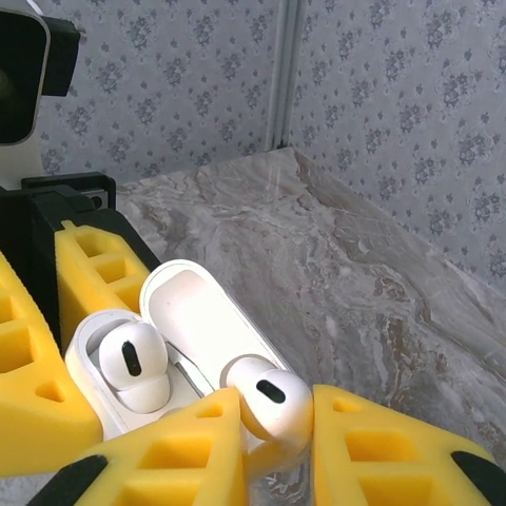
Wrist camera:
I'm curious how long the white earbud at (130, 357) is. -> 2.2 cm
